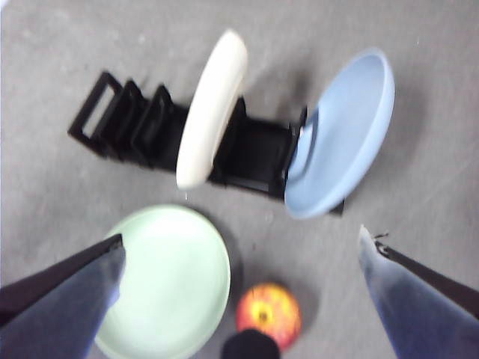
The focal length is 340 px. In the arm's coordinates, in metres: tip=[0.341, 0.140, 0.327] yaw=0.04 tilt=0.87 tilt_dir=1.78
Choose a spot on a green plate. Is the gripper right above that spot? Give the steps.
Green plate: at (167, 312)
Going straight down, the gripper lands at: (289, 313)
Gap right in the image ≈ -0.161 m
Gap up in the image ≈ 0.010 m
Image right, in the arm's axes = (cos(yaw), sin(yaw)) = (cos(0.04), sin(0.04)) = (0.999, 0.040)
Image up, in the arm's axes = (-sin(yaw), cos(yaw)) = (-0.040, 0.999)
Move = gap right × image right + gap up × image up = -0.161 × (0.999, 0.040) + 0.010 × (-0.040, 0.999) = (-0.161, 0.004) m
New position = tip + move = (0.341, 0.140) + (-0.161, 0.004) = (0.180, 0.144) m
Distance to move = √((-0.161)² + 0.004²) = 0.161 m
Lined up (within 0.02 m)? 0.161 ≥ 0.02, so no
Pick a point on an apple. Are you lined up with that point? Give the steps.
Apple: at (268, 310)
Going straight down, the gripper lands at: (289, 313)
Gap right in the image ≈ -0.022 m
Gap up in the image ≈ 0.004 m
Image right, in the arm's axes = (cos(yaw), sin(yaw)) = (cos(0.04), sin(0.04)) = (0.999, 0.040)
Image up, in the arm's axes = (-sin(yaw), cos(yaw)) = (-0.040, 0.999)
Move = gap right × image right + gap up × image up = -0.022 × (0.999, 0.040) + 0.004 × (-0.040, 0.999) = (-0.022, 0.003) m
New position = tip + move = (0.341, 0.140) + (-0.022, 0.003) = (0.319, 0.143) m
Distance to move = √((-0.022)² + 0.003²) = 0.022 m
Lined up (within 0.02 m)? 0.022 ≥ 0.02, so no
